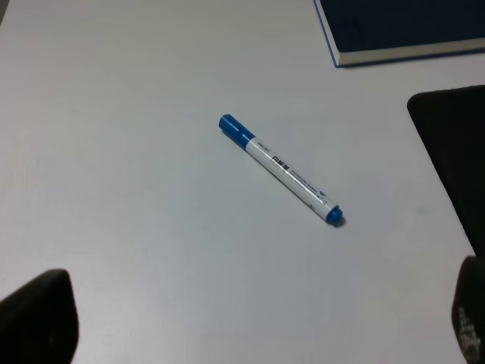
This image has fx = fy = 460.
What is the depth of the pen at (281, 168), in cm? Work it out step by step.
Real size ≈ 13.9 cm
Endpoints: (222, 117), (340, 220)
Size in the image = sqrt((340 - 222)^2 + (220 - 117)^2) = 157 px
Depth = focal length * real size / size in the image = 460 * 13.9 / 157 = 40.7 cm
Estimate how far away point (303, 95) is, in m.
0.445
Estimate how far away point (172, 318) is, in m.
0.330
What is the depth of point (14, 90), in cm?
44.0
